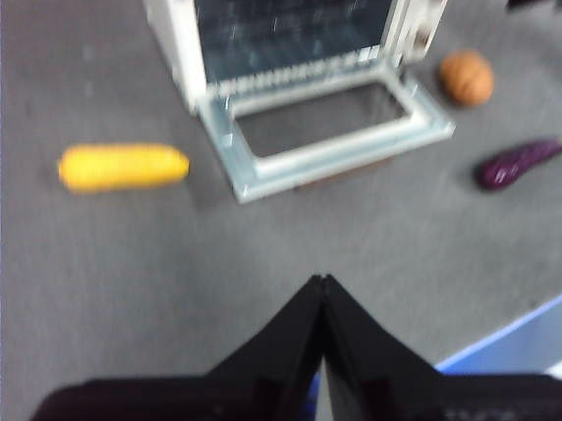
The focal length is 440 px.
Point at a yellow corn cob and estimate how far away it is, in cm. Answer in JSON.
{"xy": [90, 169], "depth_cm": 49.0}
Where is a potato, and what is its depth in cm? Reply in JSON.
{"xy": [466, 72], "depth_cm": 62.0}
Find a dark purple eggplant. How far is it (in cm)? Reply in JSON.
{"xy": [498, 172], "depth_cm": 55.7}
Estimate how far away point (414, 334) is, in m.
0.474
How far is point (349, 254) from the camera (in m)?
0.514
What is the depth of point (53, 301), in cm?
45.0
